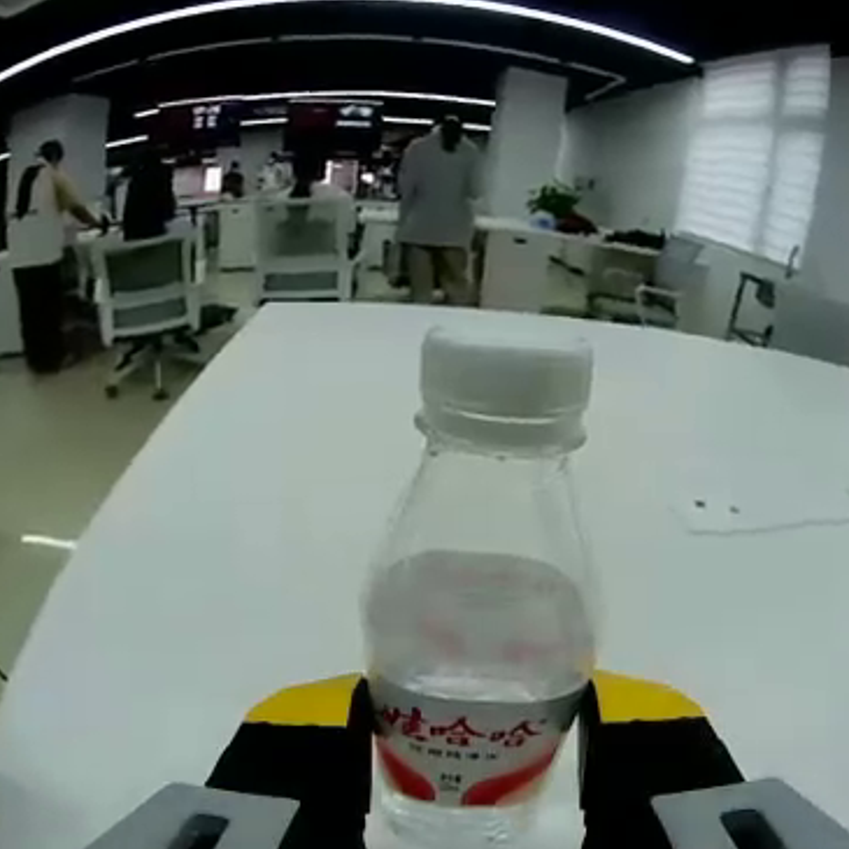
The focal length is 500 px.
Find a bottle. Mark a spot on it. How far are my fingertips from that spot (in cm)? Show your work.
Where the fingertips would meet: at (464, 654), depth ≈ 12.4 cm
Bottle: at (482, 598), depth ≈ 8.6 cm
Ahead = object depth - fingertip depth = 8.6 - 12.4 = -3.8 cm
Right of the fingertips ≈ 0.4 cm
Down from the fingertips ≈ -2.6 cm
Straight-line distance = √(ahead² + right² + down²) = √((-3.8)² + 0.4² + (-2.6)²) = 4.6 cm
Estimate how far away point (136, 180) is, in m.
1.40
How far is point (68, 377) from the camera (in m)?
2.26
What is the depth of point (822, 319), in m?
1.41
